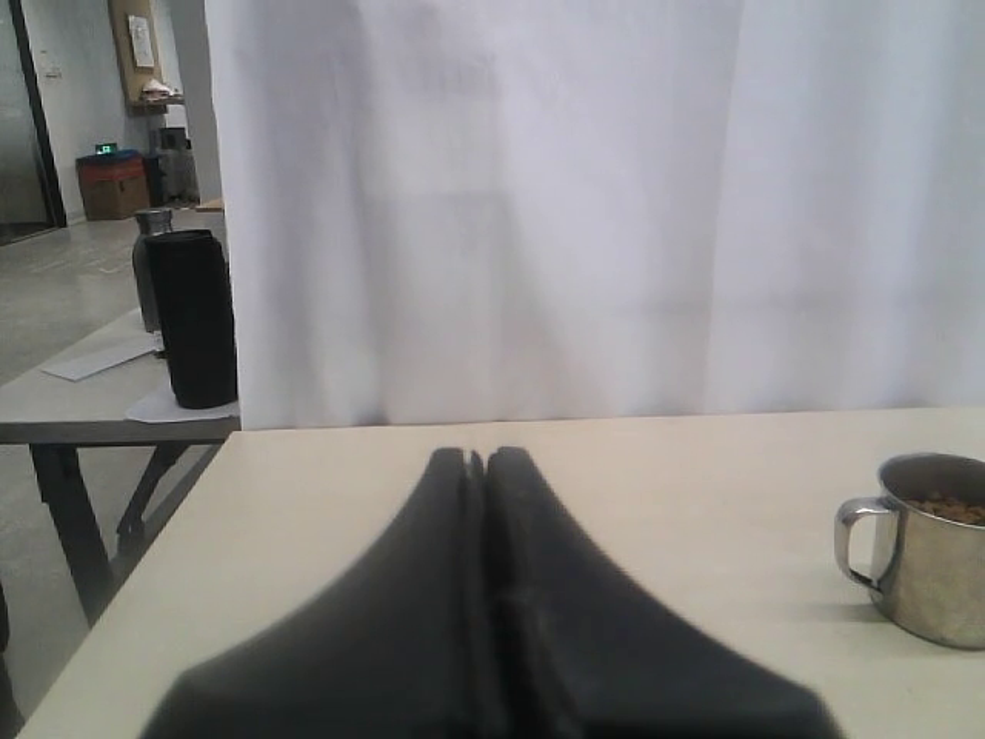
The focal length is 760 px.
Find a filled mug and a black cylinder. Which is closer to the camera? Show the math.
Filled mug: pixel (930, 548), depth: about 40.0 cm
Black cylinder: pixel (193, 316), depth: about 78.2 cm
Depths: 40.0 < 78.2
Closer to the camera: filled mug
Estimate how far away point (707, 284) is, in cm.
67.9
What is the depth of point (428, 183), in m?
0.66
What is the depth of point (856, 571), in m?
0.45
